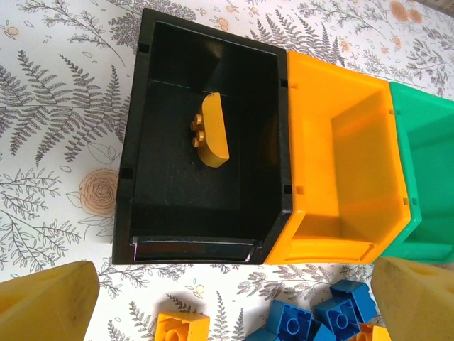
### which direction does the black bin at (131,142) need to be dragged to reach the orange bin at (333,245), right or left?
right

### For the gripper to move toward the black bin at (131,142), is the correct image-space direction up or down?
up

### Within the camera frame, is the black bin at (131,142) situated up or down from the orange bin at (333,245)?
up

